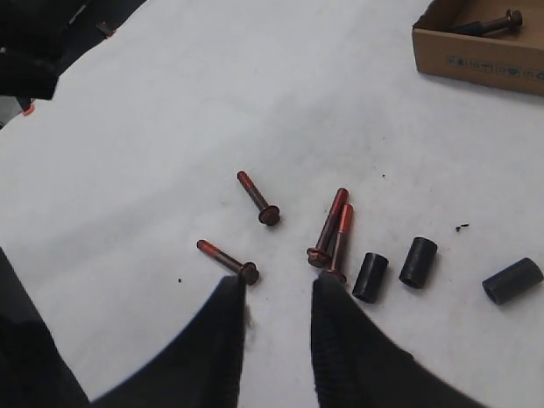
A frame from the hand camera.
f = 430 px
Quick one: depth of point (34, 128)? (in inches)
24.1 in
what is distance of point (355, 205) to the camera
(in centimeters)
36.8 cm
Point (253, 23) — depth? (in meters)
0.549 m
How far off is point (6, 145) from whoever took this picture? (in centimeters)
61.6 cm
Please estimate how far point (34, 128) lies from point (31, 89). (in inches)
17.6 in
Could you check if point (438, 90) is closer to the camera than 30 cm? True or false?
False
